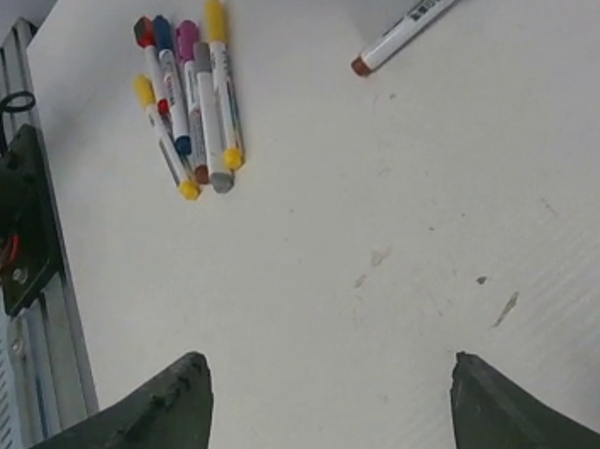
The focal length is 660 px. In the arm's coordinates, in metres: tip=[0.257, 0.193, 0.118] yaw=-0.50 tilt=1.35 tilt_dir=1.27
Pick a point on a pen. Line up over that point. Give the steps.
Pen: at (431, 9)
Going straight down, the gripper lands at: (530, 432)
Offset right in the image ≈ -0.021 m
Offset up in the image ≈ 0.193 m
Image right, in the arm's axes = (cos(yaw), sin(yaw)) = (cos(-0.50), sin(-0.50)) = (0.878, -0.479)
Image up, in the arm's axes = (-sin(yaw), cos(yaw)) = (0.479, 0.878)
Move = offset right × image right + offset up × image up = -0.021 × (0.878, -0.479) + 0.193 × (0.479, 0.878) = (0.074, 0.180) m
Goal = tip + move = (0.257, 0.193) + (0.074, 0.180) = (0.331, 0.373) m
Length of the move = √(0.074² + 0.180²) = 0.195 m
Lined up already (within 0.02 m)? 0.195 ≥ 0.02, so no
